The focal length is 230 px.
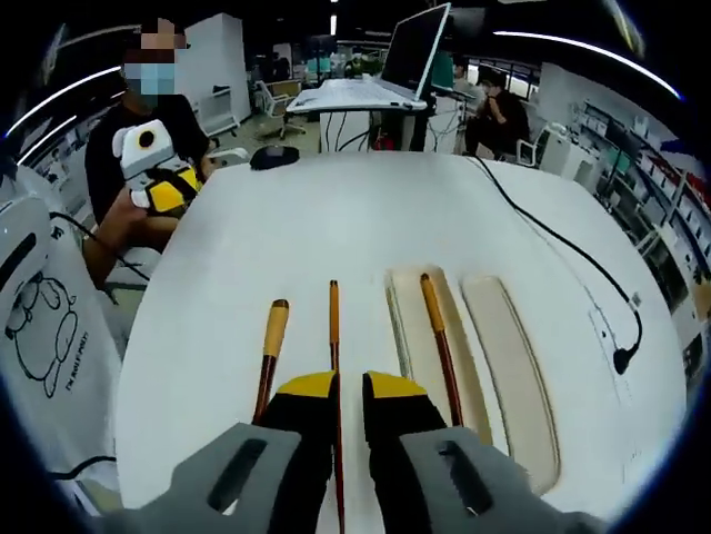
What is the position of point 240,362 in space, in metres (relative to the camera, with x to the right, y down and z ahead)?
(-0.093, 0.079, 0.167)

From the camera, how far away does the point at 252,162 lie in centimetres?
39.6

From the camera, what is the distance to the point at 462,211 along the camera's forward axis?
31.4cm

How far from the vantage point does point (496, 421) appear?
13.1cm

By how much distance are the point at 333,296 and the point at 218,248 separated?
16.5 centimetres

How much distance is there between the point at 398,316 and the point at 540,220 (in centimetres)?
34.4

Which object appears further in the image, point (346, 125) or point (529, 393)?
point (346, 125)

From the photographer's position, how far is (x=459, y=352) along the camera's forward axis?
171 mm

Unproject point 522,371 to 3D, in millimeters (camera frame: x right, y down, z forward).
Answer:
(154, 95, 156)

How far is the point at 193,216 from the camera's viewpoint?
1.000 feet

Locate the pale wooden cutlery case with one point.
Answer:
(511, 356)

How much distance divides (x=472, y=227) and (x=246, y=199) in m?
0.337

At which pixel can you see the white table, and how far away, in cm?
(333,223), 28.7 cm

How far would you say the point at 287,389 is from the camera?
0.088 metres

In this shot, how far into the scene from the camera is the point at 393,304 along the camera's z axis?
209mm

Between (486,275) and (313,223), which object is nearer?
(486,275)

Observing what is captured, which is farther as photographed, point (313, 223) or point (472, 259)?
point (313, 223)

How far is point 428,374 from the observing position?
164 mm

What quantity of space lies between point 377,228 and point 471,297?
0.448 ft
